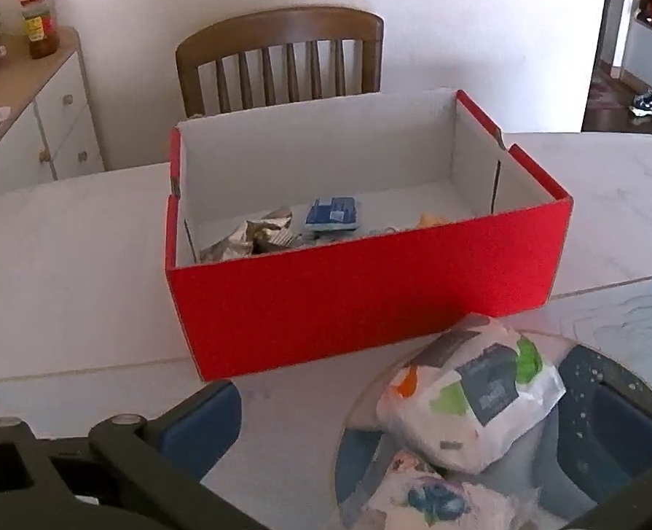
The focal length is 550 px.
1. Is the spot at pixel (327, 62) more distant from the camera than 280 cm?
No.
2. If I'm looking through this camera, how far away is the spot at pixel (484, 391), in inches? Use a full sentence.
The distance between the lens and the spot at pixel (484, 391) is 12.2 in.
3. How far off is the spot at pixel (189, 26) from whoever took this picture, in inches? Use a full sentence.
Measured from the camera, the spot at pixel (189, 26) is 43.3 in away.
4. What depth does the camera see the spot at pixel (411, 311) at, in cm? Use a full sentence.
From the viewpoint of this photo, the spot at pixel (411, 311) is 38.2 cm away.
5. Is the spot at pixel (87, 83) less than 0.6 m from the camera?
No.
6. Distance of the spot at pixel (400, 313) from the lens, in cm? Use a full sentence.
Along the camera's viewing axis, the spot at pixel (400, 313) is 38.1 cm out.
